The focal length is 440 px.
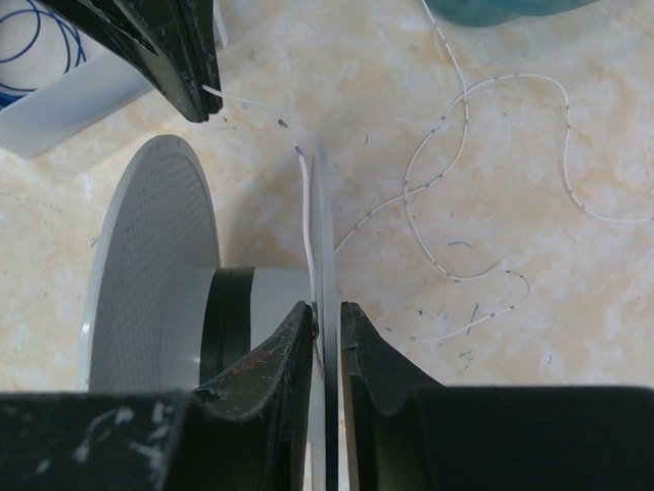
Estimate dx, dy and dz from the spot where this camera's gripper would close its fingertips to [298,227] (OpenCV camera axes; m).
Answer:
(-0.021, -0.034, 0.170)

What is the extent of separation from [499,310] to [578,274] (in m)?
0.070

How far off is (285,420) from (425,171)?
284 millimetres

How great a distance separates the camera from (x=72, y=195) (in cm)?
31.3

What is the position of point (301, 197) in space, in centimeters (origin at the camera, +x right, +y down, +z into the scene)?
(-1.8, -3.4, 32.0)

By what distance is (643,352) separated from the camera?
0.325 meters

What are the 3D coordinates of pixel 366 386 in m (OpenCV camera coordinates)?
(0.007, 0.025, 0.078)

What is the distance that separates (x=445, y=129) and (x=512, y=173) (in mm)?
62

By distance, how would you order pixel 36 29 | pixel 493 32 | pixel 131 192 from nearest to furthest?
pixel 131 192 → pixel 36 29 → pixel 493 32

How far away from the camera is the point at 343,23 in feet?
1.108

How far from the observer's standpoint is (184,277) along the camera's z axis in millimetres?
188

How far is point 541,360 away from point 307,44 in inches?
11.57

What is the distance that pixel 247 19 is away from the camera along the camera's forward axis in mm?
333

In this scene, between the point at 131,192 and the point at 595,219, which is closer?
the point at 131,192

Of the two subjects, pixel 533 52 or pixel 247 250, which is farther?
pixel 533 52

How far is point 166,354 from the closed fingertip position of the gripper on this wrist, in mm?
67

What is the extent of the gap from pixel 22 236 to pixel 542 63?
1.333 ft

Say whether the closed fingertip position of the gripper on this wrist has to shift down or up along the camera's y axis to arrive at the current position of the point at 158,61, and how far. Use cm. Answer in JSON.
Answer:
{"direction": "up", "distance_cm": 8.2}

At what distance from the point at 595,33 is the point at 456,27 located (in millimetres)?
117

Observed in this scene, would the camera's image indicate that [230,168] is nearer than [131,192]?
No

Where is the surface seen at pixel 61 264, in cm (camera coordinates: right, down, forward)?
(-18.2, 1.3, 30.7)

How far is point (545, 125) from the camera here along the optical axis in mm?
339

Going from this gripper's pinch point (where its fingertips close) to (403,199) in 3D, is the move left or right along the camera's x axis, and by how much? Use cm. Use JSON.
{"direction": "right", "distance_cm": 5.6}

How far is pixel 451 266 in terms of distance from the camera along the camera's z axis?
1.061ft

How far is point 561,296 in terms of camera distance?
12.84 inches

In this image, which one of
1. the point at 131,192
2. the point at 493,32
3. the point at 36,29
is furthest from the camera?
the point at 493,32

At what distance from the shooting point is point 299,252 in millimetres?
318
